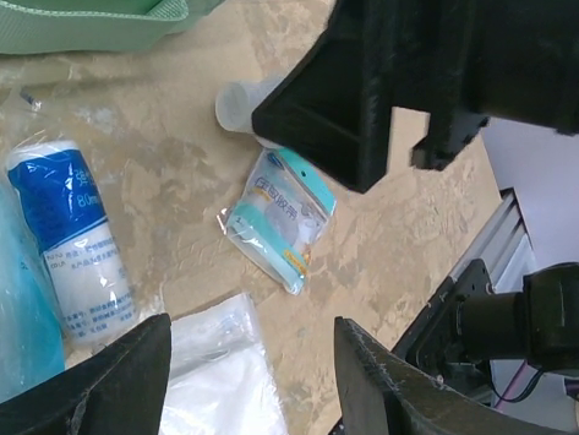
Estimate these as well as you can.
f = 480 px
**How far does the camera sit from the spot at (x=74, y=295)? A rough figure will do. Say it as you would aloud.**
nineteen centimetres

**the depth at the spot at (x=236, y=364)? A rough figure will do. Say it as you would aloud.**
twenty-six centimetres

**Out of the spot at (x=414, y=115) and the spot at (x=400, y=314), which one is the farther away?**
the spot at (x=414, y=115)

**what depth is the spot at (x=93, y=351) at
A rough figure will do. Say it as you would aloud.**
twenty-one centimetres

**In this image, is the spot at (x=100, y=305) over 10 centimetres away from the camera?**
yes

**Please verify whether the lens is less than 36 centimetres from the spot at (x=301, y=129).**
yes

